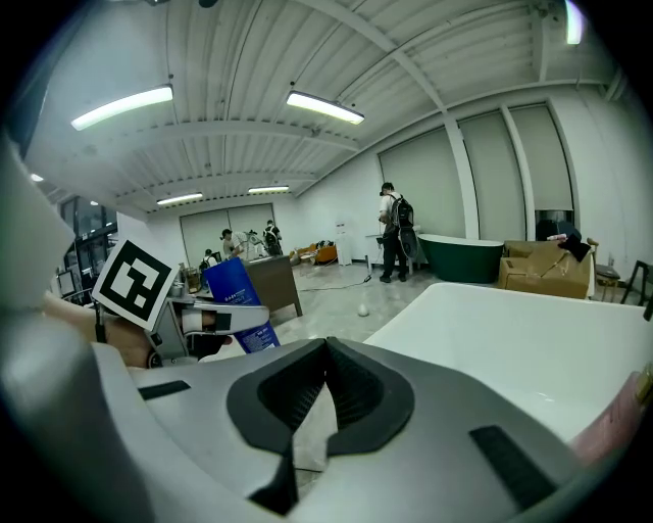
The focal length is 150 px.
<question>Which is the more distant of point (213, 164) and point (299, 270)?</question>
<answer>Point (299, 270).</answer>
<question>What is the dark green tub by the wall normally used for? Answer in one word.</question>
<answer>Bathing</answer>
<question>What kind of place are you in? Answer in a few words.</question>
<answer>A large indoor workspace</answer>
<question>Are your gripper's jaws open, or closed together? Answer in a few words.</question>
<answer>Closed or nearly closed at the tips</answer>
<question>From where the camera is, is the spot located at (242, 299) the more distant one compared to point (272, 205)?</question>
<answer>Nope.</answer>
